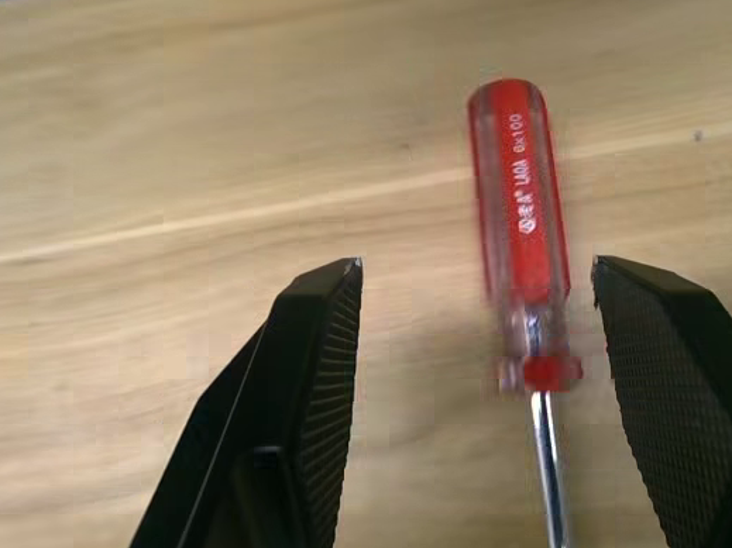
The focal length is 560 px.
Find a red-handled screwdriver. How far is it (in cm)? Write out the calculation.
Location: (523, 238)
Endpoints: (498, 324), (564, 315)
Span in the image = sqrt((564 - 498)**2 + (324 - 315)**2) = 67 px
Actual span ~ 1.7 cm
Depth = focal length * actual span / span in the image = 560 * 1.7 / 67 = 14.2 cm
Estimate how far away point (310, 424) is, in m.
0.066
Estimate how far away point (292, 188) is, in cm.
17.2
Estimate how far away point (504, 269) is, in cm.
14.8
